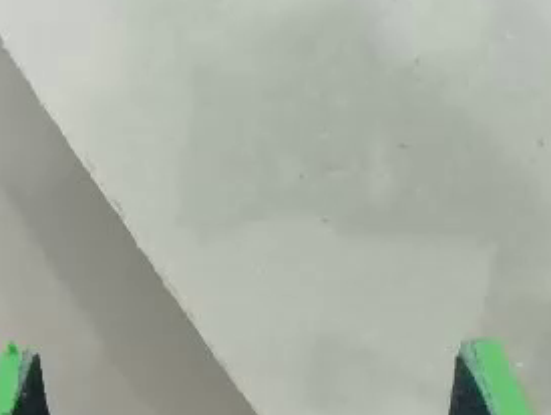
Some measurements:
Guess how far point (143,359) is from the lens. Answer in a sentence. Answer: Point (143,359) lies at roughly 246 millimeters from the camera.
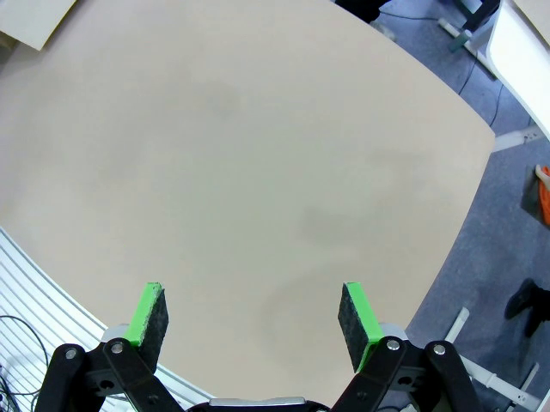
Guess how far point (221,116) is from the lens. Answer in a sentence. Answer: Point (221,116) lies at roughly 394 millimeters from the camera.
